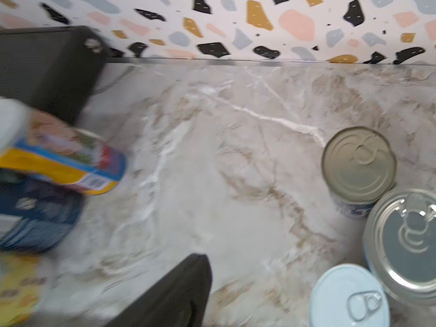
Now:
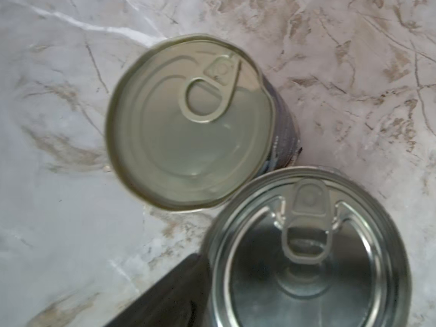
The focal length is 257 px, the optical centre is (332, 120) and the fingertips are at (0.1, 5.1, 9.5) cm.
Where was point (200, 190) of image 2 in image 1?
[362, 195]
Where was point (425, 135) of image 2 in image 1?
out of view
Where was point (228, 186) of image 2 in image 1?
[373, 196]
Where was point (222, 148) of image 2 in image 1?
[370, 178]
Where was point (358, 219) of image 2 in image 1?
out of view
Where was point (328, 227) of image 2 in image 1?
[427, 218]
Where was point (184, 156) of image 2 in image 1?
[355, 179]
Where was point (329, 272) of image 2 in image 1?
[428, 240]
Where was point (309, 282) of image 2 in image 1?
[418, 244]
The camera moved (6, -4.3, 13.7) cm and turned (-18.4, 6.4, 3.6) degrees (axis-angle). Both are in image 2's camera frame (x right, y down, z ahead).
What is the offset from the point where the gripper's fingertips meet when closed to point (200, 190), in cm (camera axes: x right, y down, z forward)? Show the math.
In image 1: (362, 195)
Lens distortion: small
Corrected for the turn = (362, 195) rotated by (18.4, -6.4, -3.6) degrees = (334, 109)
Parallax in x = 334 - 200 = 134 px
Pixels from centre = 334 - 332 = 2 px
Depth = (focal length * move right - pixels from centre * move ahead) / parallax = (257 * 6 - 2 * 13.7) / 134 = (1542 - 27.4) / 134 = 1514.6 / 134 = 11.3 cm
Right of the camera ~ -5.8 cm
Down from the camera ~ 2.9 cm
Offset = (right, down, depth) - fingertips = (-5.8, 2.9, 11.3) - (0.1, 5.1, 9.5) = (-5.9, -2.2, 1.8) cm
Would the fingertips close on that exact spot? no
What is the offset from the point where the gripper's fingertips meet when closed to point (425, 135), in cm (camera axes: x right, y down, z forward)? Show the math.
In image 1: out of view, so can't triangulate
Depth ~ 22.2 cm
Right of the camera = (x - centre x) * depth / focal length = (425 - 332) * 22.2 / 257 = 8.0 cm
Down from the camera = (y - centre y) * depth / focal length = (135 - 120) * 22.2 / 257 = 1.3 cm
Offset = (right, down, depth) - fingertips = (8.0, 1.3, 22.2) - (0.1, 5.1, 9.5) = (7.9, -3.8, 12.7) cm
Would the fingertips close on that exact spot? no
